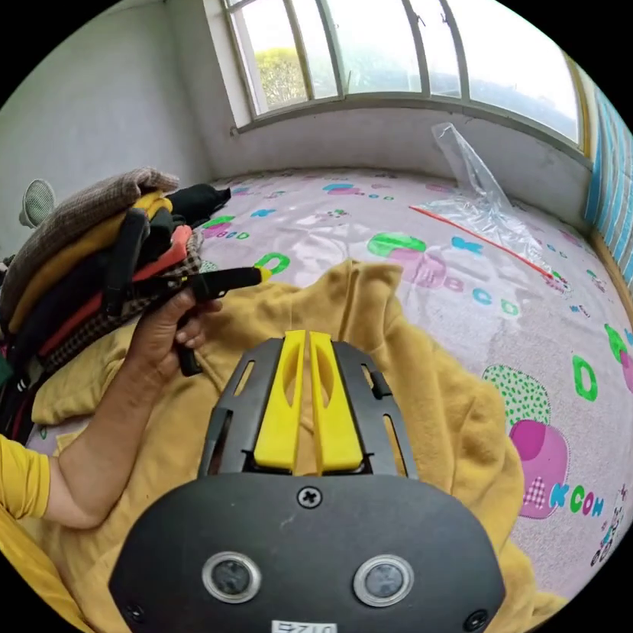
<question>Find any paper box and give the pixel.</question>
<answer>This photo doesn't show any paper box.</answer>
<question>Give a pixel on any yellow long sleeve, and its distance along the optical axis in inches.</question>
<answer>(x=425, y=408), 7.4in</answer>
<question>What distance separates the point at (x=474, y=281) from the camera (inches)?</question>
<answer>approx. 14.8in</answer>
